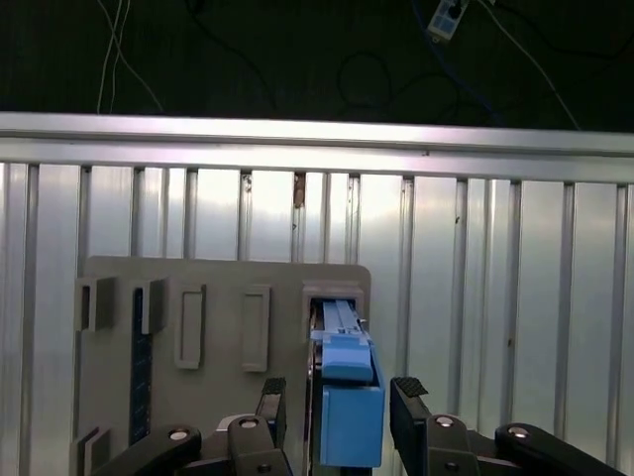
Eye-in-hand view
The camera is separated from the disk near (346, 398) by 13.0 centimeters.
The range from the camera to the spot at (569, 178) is 28.7 centimeters.
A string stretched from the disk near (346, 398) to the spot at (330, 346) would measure 1.8 centimeters.
